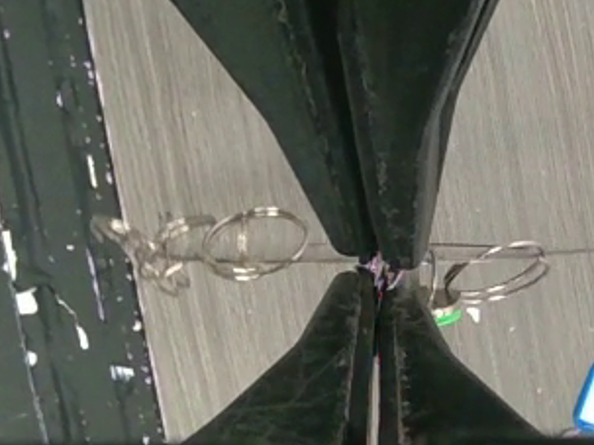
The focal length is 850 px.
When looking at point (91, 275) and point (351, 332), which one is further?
point (91, 275)

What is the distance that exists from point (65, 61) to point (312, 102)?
382mm

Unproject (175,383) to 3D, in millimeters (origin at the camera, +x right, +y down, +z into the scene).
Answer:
(-66, 89, 485)

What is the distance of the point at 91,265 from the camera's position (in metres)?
0.47

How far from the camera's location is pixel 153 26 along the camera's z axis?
0.47 m

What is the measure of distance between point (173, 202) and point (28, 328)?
100 mm

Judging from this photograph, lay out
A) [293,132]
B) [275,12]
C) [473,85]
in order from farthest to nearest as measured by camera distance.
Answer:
1. [473,85]
2. [293,132]
3. [275,12]

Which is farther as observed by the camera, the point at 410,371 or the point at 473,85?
the point at 473,85

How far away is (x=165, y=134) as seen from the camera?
474mm

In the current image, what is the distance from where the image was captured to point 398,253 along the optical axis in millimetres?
133

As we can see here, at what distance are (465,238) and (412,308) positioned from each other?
15.68 inches

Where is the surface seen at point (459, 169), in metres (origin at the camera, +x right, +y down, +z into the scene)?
(0.099, -0.032, 0.506)

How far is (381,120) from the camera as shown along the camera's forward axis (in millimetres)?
104

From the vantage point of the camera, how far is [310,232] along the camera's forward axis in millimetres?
494

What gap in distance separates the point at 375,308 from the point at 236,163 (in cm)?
36.3

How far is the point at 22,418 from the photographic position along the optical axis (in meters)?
0.47

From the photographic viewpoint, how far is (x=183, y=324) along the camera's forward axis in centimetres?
48.3

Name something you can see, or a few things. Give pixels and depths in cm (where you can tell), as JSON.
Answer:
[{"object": "blue key", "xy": [591, 393], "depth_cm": 53.0}, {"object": "keyring", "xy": [532, 257]}]
